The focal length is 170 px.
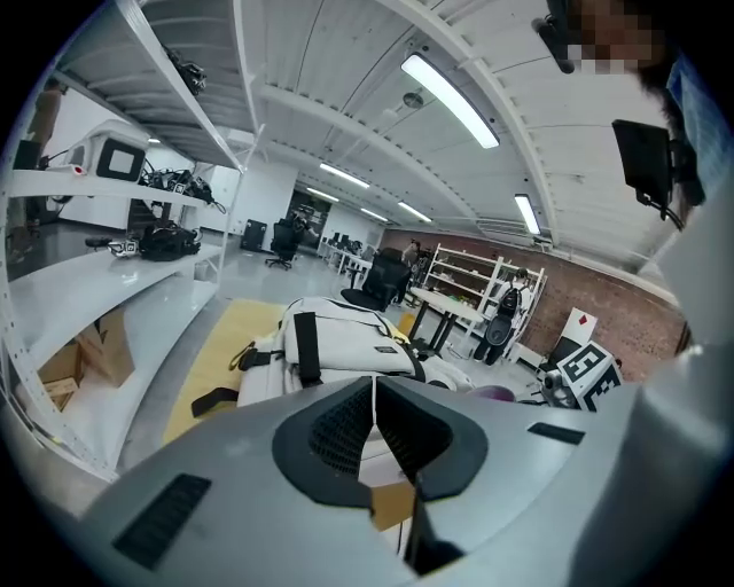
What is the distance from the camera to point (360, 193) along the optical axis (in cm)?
507.4

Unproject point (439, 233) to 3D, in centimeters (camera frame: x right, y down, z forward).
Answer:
(213.6, -184.8, 503.3)

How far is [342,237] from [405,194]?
2.30m

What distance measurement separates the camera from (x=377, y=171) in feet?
11.73

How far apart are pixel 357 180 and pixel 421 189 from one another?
1.53 meters

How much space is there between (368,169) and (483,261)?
11.879 feet

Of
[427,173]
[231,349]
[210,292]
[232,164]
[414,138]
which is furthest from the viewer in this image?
[427,173]

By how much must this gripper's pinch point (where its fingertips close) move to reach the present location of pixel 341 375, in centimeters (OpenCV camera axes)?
(-5.2, 6.9, 13.1)

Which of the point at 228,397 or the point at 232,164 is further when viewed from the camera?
the point at 232,164

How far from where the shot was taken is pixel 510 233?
3.26 meters

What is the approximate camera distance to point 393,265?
224.0cm

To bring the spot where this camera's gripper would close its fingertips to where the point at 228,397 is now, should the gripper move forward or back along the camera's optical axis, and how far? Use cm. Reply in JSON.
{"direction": "forward", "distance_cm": 8.8}

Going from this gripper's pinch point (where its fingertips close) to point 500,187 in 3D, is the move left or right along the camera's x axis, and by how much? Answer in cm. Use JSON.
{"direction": "right", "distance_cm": 224.5}

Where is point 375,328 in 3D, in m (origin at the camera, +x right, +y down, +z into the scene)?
(0.013, 0.100, 0.476)

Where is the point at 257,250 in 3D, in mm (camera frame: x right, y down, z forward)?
(-3335, -1246, 4514)

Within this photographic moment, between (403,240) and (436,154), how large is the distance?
331.2 cm

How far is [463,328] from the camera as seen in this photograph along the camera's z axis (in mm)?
4127

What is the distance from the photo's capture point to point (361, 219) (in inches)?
213.41

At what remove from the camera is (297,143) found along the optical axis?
3.06m

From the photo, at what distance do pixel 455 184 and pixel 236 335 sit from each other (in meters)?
3.98

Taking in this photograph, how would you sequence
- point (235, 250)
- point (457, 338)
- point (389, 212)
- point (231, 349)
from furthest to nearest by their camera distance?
point (389, 212), point (235, 250), point (457, 338), point (231, 349)

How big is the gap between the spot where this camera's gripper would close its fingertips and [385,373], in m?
0.20

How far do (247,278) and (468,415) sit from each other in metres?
3.29

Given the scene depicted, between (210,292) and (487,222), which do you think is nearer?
(210,292)

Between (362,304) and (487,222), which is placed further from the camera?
(487,222)

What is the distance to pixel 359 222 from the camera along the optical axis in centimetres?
542.7

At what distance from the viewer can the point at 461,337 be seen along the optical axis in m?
3.44
